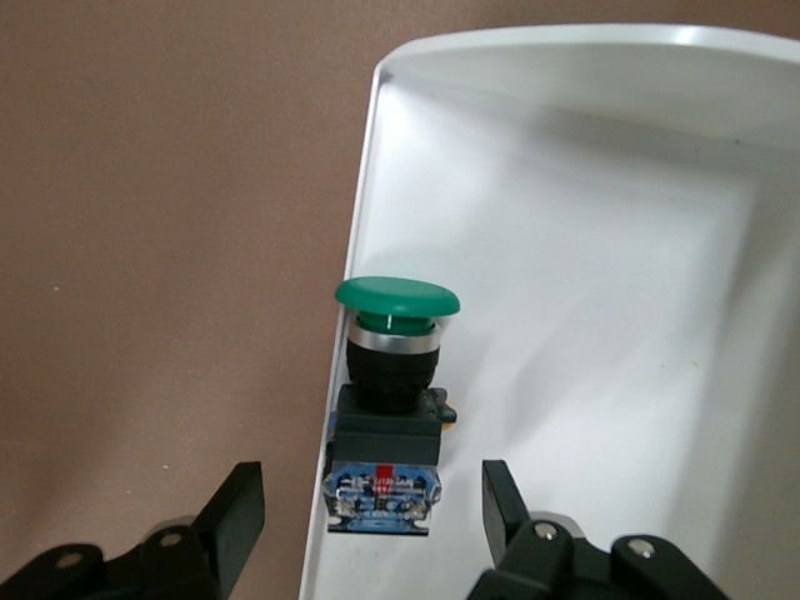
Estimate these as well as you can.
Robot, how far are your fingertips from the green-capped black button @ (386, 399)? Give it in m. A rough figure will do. About 0.04 m.
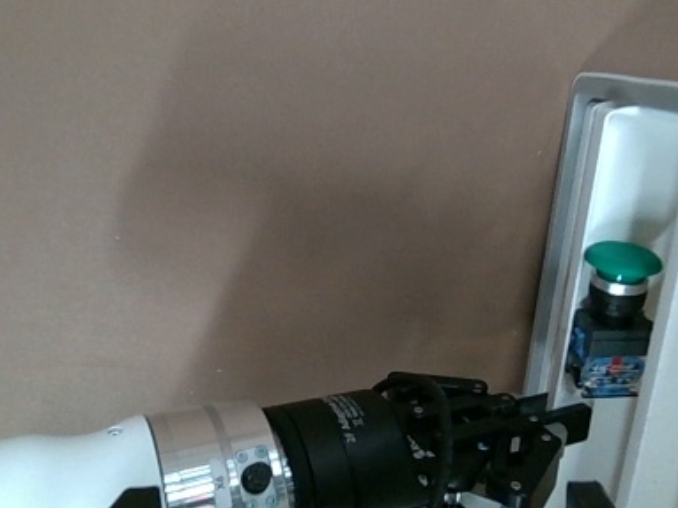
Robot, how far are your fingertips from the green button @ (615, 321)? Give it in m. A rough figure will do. About 0.21 m.
